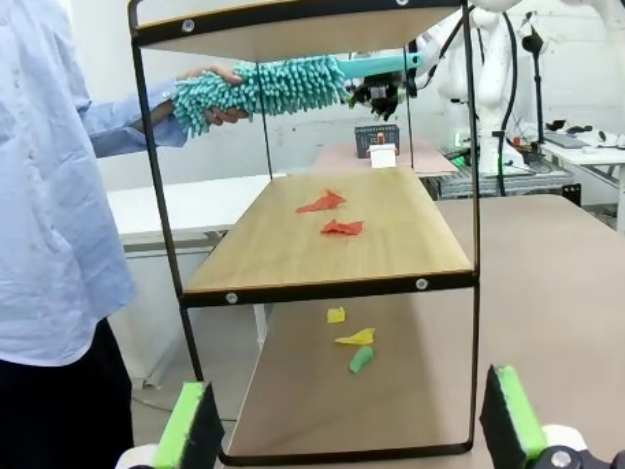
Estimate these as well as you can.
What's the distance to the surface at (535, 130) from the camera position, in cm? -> Looks like 252.8 cm.
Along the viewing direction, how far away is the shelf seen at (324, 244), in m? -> Close to 0.392 m.
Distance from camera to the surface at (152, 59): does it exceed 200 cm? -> Yep.
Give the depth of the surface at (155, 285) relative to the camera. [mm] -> Around 2073 mm.
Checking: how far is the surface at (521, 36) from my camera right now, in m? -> About 2.178 m from the camera.
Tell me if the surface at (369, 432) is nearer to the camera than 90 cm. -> Yep.
